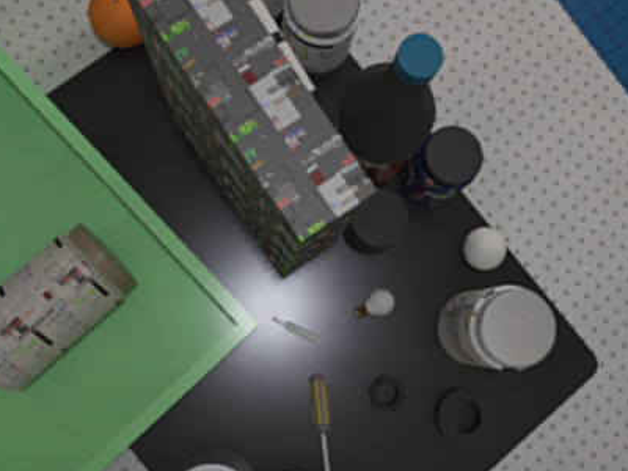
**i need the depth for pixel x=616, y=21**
170.6 centimeters

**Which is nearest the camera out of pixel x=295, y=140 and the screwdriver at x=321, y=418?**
Pixel x=295, y=140

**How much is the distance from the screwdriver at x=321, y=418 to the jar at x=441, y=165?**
26.9 centimeters

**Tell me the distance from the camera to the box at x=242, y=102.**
43.4 centimeters

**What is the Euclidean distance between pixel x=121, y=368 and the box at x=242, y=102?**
38.0 centimeters

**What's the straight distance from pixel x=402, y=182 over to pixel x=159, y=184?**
24.4 centimeters

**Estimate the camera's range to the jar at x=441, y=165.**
65.9 centimeters

